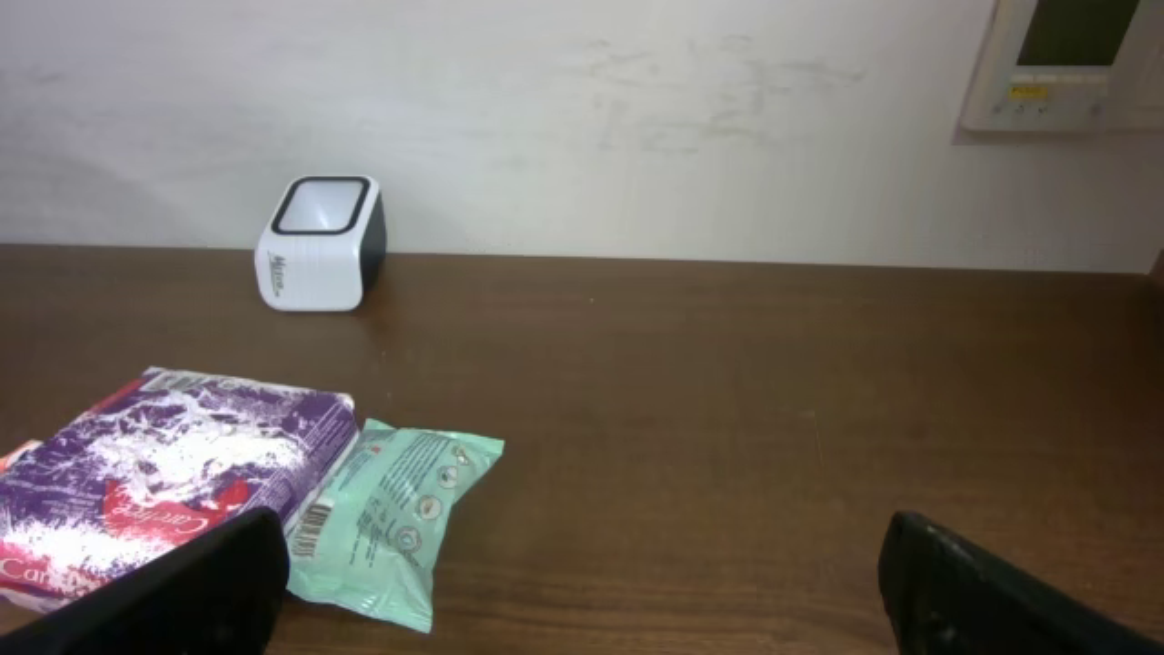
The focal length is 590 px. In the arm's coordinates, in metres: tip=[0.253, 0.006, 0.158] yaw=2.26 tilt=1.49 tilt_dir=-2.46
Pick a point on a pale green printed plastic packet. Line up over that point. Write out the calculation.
Pale green printed plastic packet: at (370, 530)
Where the gripper would land: below the picture
Error right in the picture ≈ -0.092 m
Error up in the picture ≈ 0.117 m
Picture right, in the arm's axes = (cos(yaw), sin(yaw)) = (cos(2.26), sin(2.26)) = (-0.636, 0.772)
Picture up, in the arm's axes = (-sin(yaw), cos(yaw)) = (-0.772, -0.636)
Move = error right · picture right + error up · picture up = -0.092 · (-0.636, 0.772) + 0.117 · (-0.772, -0.636) = (-0.032, -0.145) m
New position = tip + move = (0.253, 0.006) + (-0.032, -0.145) = (0.221, -0.139) m
Distance to move = √((-0.032)² + (-0.145)²) = 0.148 m
Lined up before the move (within 0.02 m)? 0.148 ≥ 0.02, so no
